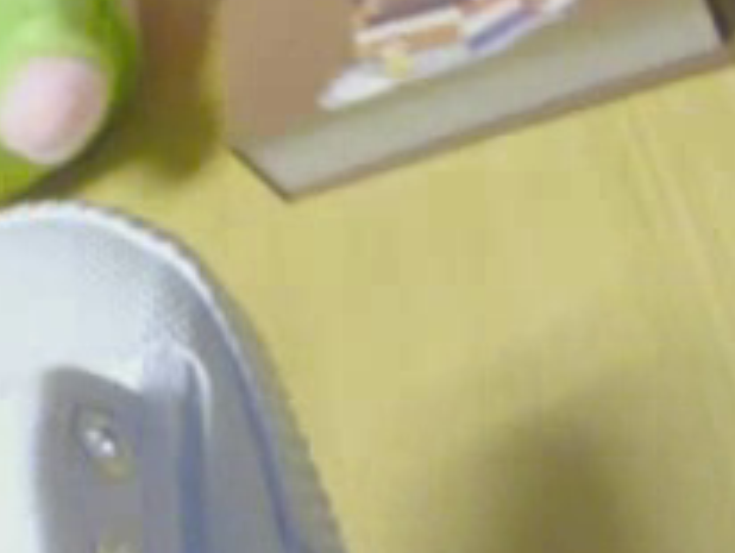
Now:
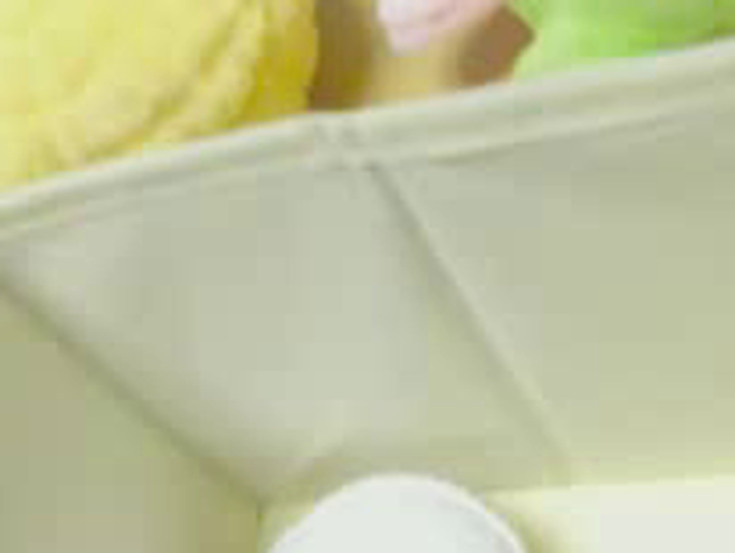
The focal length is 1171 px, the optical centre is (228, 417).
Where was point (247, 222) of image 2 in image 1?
out of view
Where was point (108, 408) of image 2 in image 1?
out of view
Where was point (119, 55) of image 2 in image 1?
out of view
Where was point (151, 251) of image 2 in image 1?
out of view
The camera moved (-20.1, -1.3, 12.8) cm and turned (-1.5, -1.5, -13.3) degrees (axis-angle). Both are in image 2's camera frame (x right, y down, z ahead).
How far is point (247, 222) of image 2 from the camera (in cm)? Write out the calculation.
In image 1: out of view, so can't triangulate
Estimated depth ≈ 22.2 cm
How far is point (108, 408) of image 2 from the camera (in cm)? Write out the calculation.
In image 1: out of view, so can't triangulate
Estimated depth ≈ 28.4 cm
